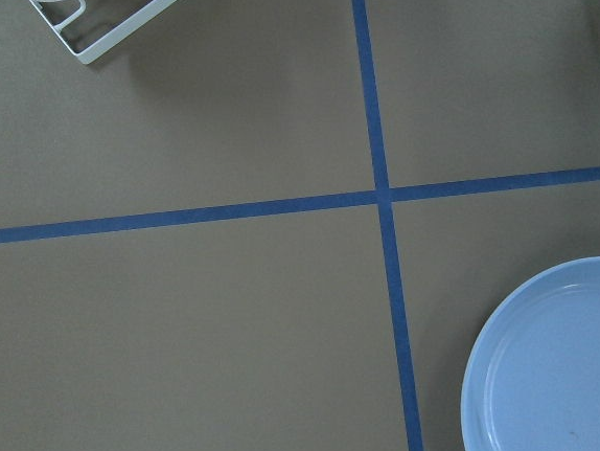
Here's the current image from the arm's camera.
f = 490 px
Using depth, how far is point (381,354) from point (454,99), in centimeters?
about 18.8 cm

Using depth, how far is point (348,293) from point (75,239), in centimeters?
about 19.3 cm

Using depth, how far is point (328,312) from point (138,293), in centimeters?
about 13.1 cm

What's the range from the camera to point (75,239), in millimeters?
about 342 mm

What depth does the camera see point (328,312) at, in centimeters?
about 33.3 cm

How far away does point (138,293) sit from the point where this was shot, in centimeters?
about 33.7 cm

